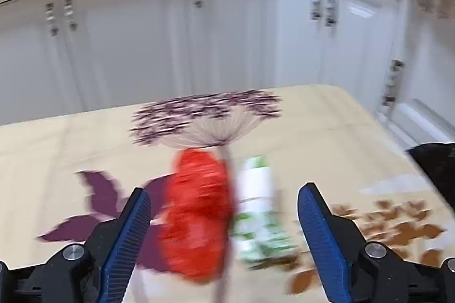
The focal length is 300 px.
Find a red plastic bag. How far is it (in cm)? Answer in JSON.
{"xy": [194, 232], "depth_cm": 18.1}
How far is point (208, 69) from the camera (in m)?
1.15
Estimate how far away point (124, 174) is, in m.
0.26
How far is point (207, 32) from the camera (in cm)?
106.3
